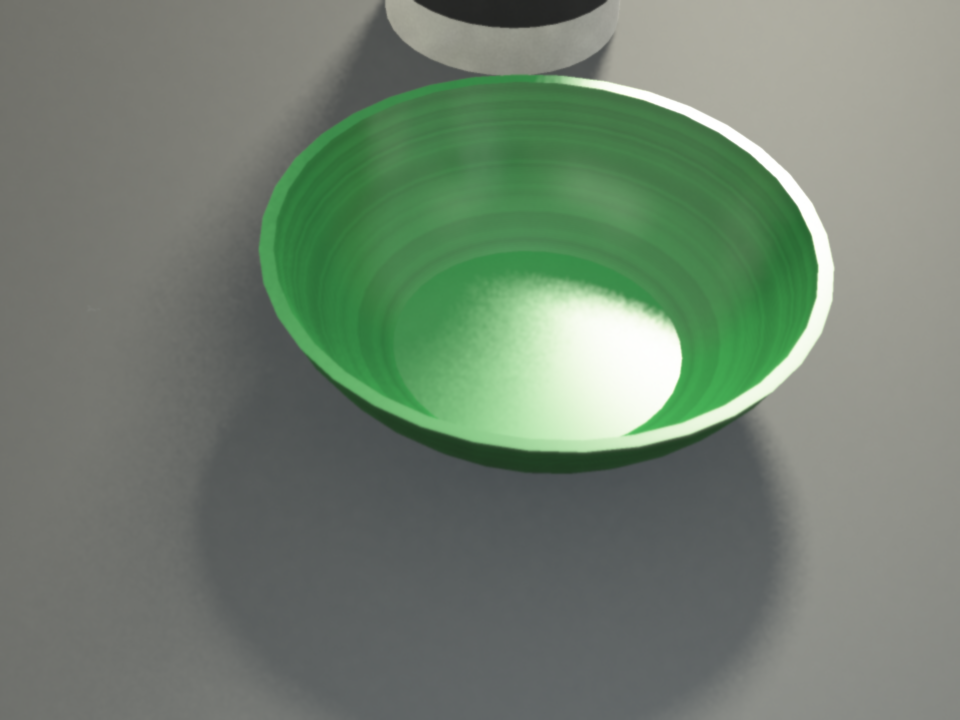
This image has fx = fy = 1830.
1. Can you see whether the point at (x=487, y=434) or the bowl seen at (x=545, y=270) is farther from the camera?
The bowl seen at (x=545, y=270).
2. please estimate depth for the point at (x=359, y=0)
In centimeters, please.
Around 50.9 cm.
3. Please verify whether the lens is less than 20 cm from the point at (x=221, y=374).
No.
4. the depth at the point at (x=549, y=27)? In centimeters, please.
Around 47.8 cm.
